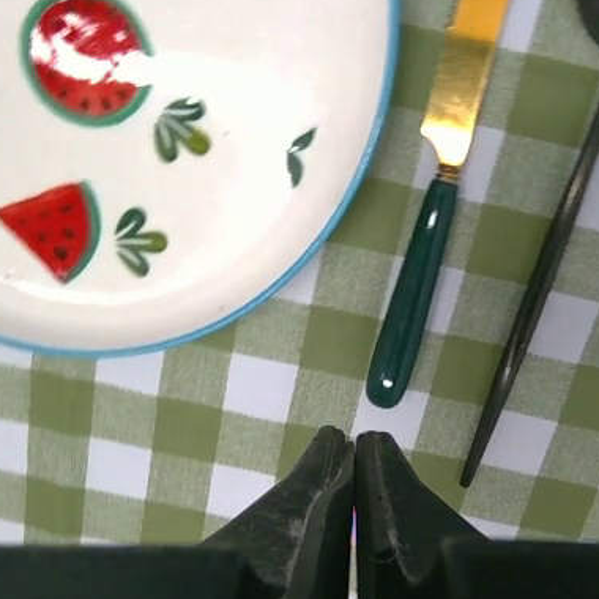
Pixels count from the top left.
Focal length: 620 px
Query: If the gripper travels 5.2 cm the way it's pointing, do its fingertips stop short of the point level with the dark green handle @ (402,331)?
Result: Yes
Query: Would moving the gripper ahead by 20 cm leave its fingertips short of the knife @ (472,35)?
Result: No
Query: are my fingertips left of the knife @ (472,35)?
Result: Yes
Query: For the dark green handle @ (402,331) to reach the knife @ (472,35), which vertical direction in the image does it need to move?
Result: Up
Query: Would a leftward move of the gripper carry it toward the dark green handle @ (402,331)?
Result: No
